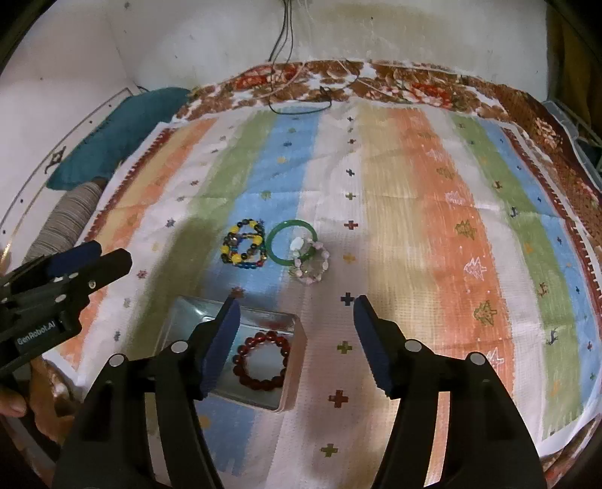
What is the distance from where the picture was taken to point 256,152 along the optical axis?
47.9cm

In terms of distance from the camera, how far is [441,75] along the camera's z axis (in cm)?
58.5

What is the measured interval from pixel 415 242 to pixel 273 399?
0.27m

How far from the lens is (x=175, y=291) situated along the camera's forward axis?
30.0cm

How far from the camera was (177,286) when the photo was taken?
305mm

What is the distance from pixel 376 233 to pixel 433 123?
16.85 inches

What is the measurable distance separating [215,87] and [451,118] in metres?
0.91

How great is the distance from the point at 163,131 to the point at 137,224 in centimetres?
51.3

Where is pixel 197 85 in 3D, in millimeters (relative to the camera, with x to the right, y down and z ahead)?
(-492, -762, 829)

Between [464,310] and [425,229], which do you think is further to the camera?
[425,229]

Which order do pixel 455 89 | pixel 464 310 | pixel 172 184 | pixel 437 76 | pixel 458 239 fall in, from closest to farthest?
1. pixel 464 310
2. pixel 458 239
3. pixel 172 184
4. pixel 455 89
5. pixel 437 76

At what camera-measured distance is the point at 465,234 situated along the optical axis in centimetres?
28.8

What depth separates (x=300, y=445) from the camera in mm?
168

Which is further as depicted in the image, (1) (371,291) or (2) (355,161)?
(2) (355,161)

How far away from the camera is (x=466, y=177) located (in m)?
0.36

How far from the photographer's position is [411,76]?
0.59m

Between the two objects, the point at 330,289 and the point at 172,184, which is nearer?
the point at 330,289

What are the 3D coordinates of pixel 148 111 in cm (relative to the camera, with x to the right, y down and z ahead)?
(-60.4, -53.5, 65.5)

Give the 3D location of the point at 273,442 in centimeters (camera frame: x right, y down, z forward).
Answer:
(-2.7, 20.1, 17.2)

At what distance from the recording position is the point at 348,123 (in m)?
0.50

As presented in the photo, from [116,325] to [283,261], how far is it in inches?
11.71

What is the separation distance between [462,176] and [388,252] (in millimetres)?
256

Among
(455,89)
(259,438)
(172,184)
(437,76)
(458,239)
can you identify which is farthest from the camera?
(437,76)
